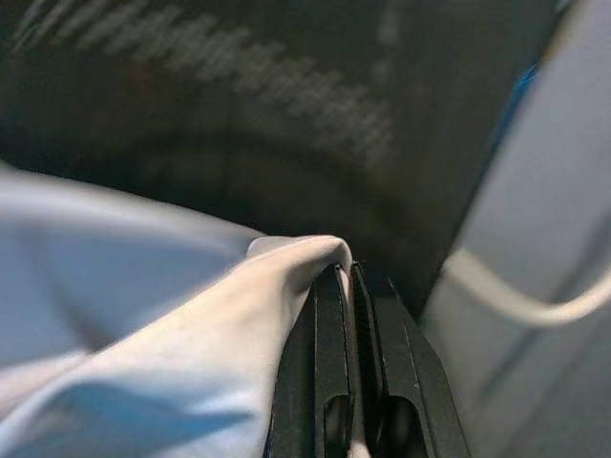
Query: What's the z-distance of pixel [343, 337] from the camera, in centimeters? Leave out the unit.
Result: 7.5
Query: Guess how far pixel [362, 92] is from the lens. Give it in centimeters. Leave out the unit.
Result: 27.3
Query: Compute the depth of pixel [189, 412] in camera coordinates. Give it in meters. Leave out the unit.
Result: 0.072
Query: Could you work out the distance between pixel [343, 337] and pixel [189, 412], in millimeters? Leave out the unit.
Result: 32
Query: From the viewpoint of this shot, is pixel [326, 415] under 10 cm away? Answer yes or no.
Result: yes
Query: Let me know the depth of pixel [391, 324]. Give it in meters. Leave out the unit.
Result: 0.077
